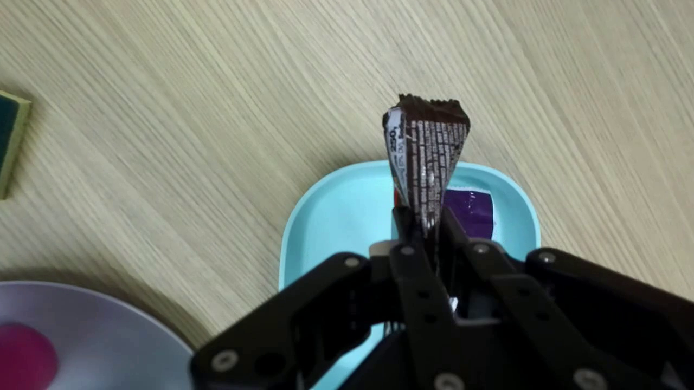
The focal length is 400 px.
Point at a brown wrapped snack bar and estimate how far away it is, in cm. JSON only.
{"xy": [428, 140], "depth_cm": 15.1}
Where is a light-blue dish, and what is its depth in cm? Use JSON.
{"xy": [336, 217], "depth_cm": 29.0}
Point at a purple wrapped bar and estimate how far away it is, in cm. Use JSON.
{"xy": [472, 212], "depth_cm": 29.1}
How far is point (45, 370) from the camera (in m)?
0.271
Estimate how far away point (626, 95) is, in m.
0.303
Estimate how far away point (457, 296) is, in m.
0.135
